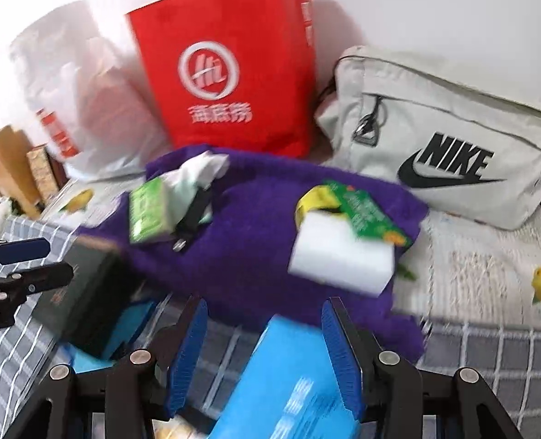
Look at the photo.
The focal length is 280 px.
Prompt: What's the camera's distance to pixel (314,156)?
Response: roughly 42.9 cm

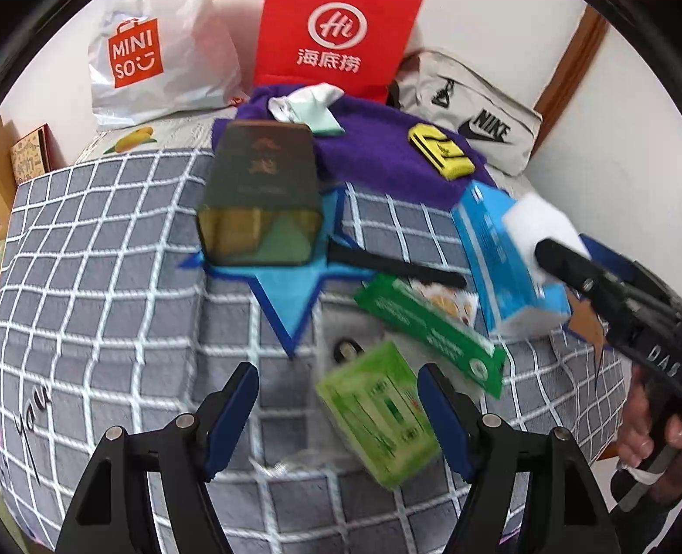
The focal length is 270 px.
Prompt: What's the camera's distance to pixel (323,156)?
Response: roughly 24.2 cm

